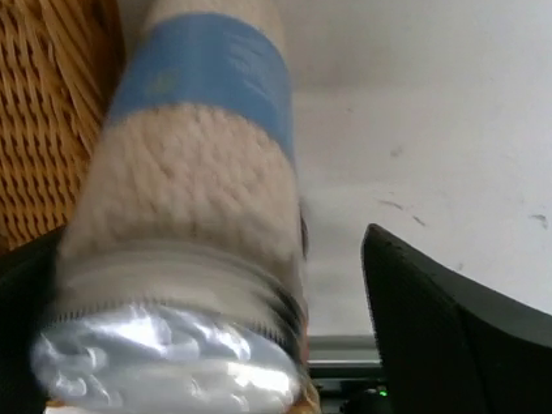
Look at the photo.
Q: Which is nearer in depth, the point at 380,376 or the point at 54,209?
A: The point at 54,209.
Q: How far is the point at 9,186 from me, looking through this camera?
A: Around 0.258 metres.
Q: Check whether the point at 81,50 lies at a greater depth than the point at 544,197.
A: No.
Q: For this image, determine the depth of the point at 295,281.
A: Around 0.115 metres.
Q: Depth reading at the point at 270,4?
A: Around 0.195 metres.
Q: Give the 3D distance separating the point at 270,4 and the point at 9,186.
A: Around 0.165 metres.
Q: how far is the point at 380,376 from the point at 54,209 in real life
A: Around 0.288 metres.
